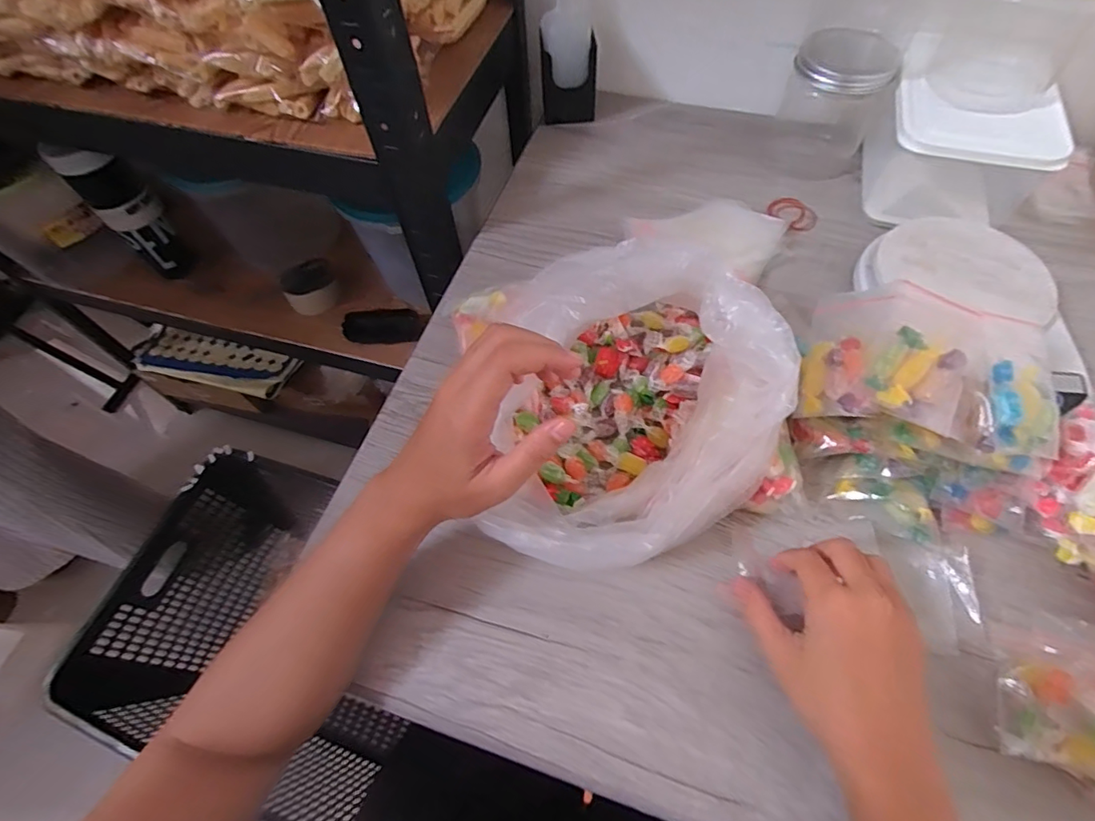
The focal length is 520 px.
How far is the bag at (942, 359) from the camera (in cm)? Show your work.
Edges: (801, 359), (1058, 405)
Physical size ≈ 16.4 cm
Size in the image = √((1058 - 801)² + (405 - 359)²) = 261 px
Distance = focal length · physical size / size in the image = 520 · 16.4 / 261 = 32.7 cm
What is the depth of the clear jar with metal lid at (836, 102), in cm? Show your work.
Edges: (864, 29), (792, 175)
Physical size ≈ 15.9 cm
Size in the image = √((864 - 792)² + (175 - 29)²) = 163 px
Distance = focal length · physical size / size in the image = 520 · 15.9 / 163 = 50.7 cm
